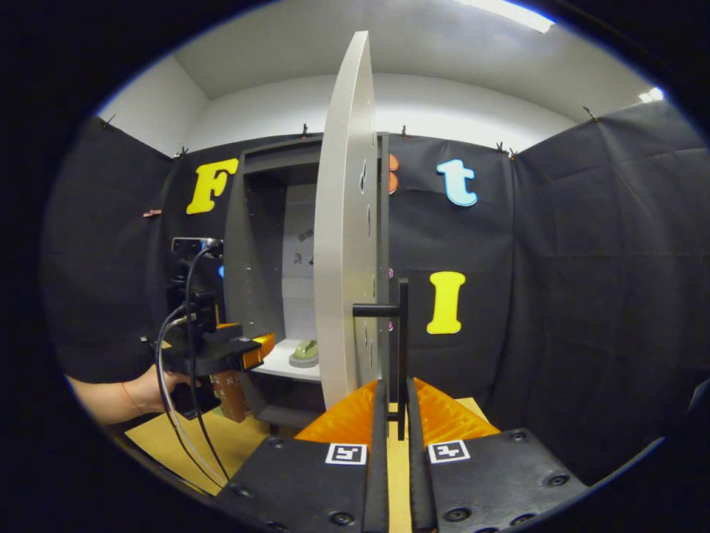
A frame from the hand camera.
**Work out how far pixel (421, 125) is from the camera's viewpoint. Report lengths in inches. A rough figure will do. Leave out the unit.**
36

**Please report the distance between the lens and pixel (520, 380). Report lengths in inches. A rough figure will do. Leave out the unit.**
29

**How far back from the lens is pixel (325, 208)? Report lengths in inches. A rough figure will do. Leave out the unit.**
5

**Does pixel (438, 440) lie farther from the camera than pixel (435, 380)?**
Nope

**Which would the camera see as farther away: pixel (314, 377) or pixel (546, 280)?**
pixel (546, 280)

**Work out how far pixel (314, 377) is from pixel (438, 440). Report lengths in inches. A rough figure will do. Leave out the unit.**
12

